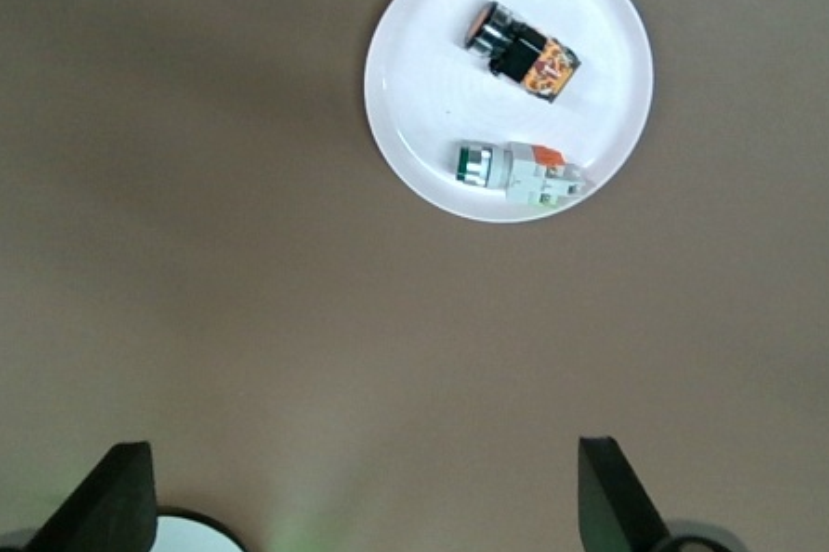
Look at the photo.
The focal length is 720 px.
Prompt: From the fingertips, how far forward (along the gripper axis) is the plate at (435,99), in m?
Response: About 0.332 m along the axis.

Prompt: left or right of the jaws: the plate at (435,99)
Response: right

